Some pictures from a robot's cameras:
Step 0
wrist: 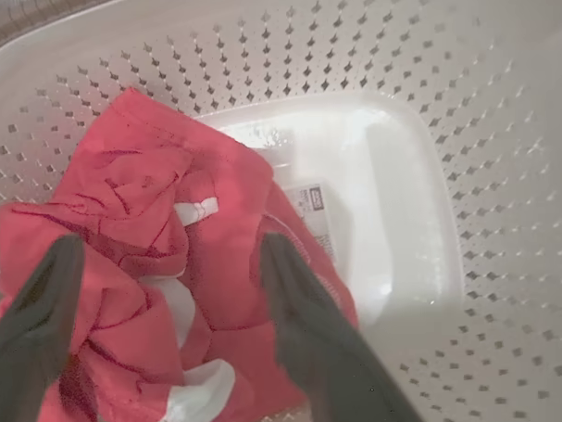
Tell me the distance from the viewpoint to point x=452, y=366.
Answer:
28.4 centimeters
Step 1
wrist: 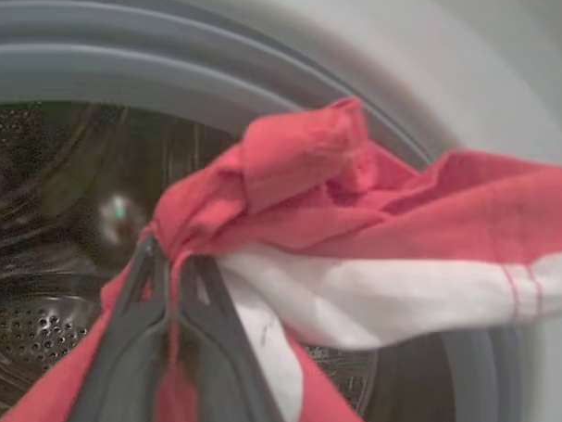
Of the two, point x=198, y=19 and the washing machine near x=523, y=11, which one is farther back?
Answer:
the washing machine near x=523, y=11
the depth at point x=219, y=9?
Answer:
11.5 centimeters
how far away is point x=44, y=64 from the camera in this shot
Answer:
10.6 centimeters
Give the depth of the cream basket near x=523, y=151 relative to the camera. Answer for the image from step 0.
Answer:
23.1 centimeters
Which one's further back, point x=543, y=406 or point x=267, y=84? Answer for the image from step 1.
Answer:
point x=543, y=406
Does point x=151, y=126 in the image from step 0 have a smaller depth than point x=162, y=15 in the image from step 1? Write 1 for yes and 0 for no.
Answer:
0
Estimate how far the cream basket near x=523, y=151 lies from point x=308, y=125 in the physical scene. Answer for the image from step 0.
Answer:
13.3 centimeters
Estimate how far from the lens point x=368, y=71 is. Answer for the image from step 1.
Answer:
13.2 centimeters
